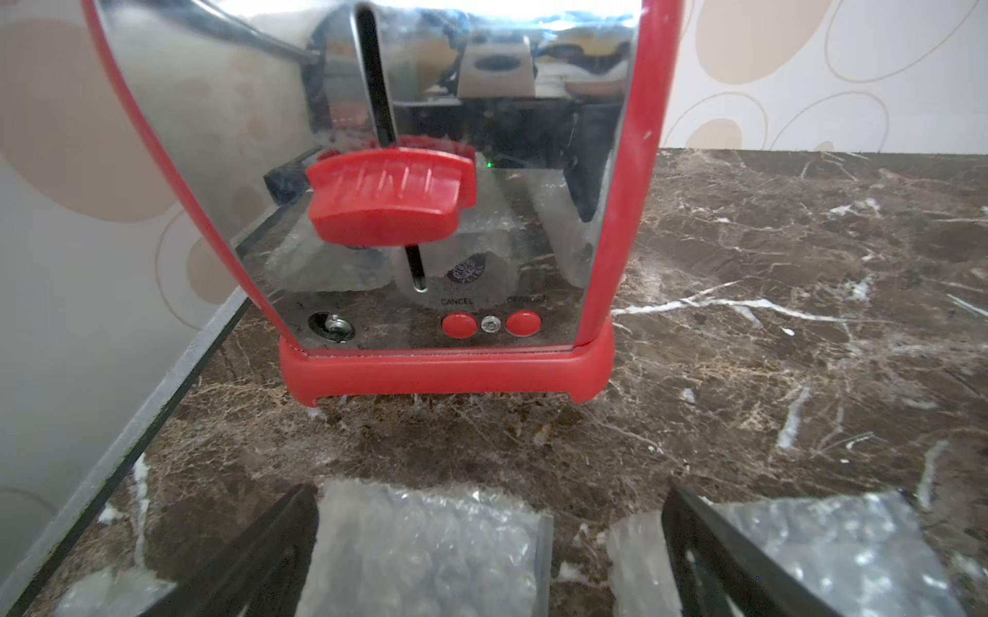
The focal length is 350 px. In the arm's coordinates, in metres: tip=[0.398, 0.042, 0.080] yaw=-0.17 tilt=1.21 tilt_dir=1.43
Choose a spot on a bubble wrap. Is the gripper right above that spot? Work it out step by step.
Bubble wrap: pixel (413, 554)
Spot straight below the gripper: (499, 555)
Error right in the image ~ -0.038 m
Error up in the image ~ 0.002 m
Image right, in the arm's axes = (cos(yaw), sin(yaw)) = (cos(-0.17), sin(-0.17)) = (0.986, -0.169)
Image up, in the arm's axes = (-sin(yaw), cos(yaw)) = (0.169, 0.986)
Move = error right * image right + error up * image up = -0.038 * (0.986, -0.169) + 0.002 * (0.169, 0.986) = (-0.037, 0.008) m
Goal = tip + move = (0.398, 0.042) + (-0.037, 0.008) = (0.361, 0.050) m
Length of the move = sqrt((-0.037)**2 + 0.008**2) = 0.038 m
Lined up (within 0.02 m)? 0.038 >= 0.02, so no
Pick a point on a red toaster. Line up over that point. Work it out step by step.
Red toaster: pixel (406, 157)
Spot straight below the gripper: (499, 555)
Error right in the image ~ -0.020 m
Error up in the image ~ 0.067 m
Image right, in the arm's axes = (cos(yaw), sin(yaw)) = (cos(-0.17), sin(-0.17)) = (0.986, -0.169)
Image up, in the arm's axes = (-sin(yaw), cos(yaw)) = (0.169, 0.986)
Move = error right * image right + error up * image up = -0.020 * (0.986, -0.169) + 0.067 * (0.169, 0.986) = (-0.008, 0.069) m
Goal = tip + move = (0.398, 0.042) + (-0.008, 0.069) = (0.390, 0.111) m
Length of the move = sqrt((-0.008)**2 + 0.069**2) = 0.069 m
Lined up to begin with (within 0.02 m)? 0.069 >= 0.02, so no
